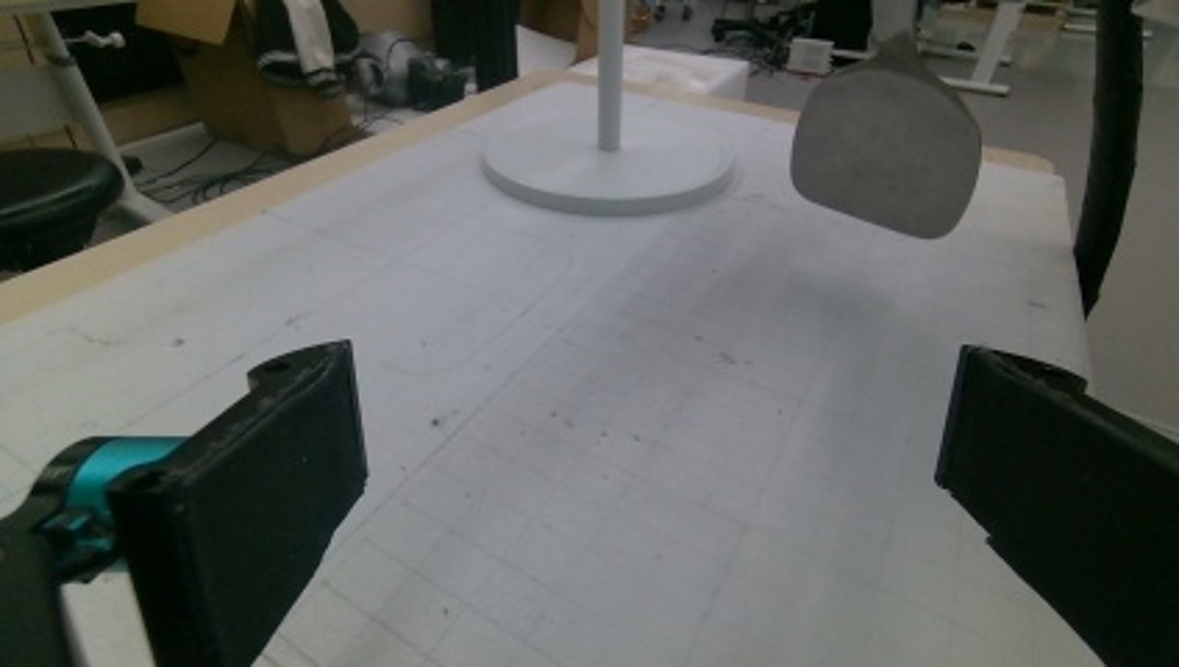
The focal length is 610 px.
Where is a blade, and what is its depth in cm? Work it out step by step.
Position in the image: (885, 140)
Edges: (815, 86), (979, 141)
Size in the image = sqrt((979 - 815)**2 + (141 - 86)**2) = 173 px
Actual size ~ 7.5 cm
Distance from the camera = focal length * actual size / size in the image = 610 * 7.5 / 173 = 26.4 cm
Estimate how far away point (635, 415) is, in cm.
27.4
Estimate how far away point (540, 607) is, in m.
0.202
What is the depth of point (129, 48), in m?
2.125
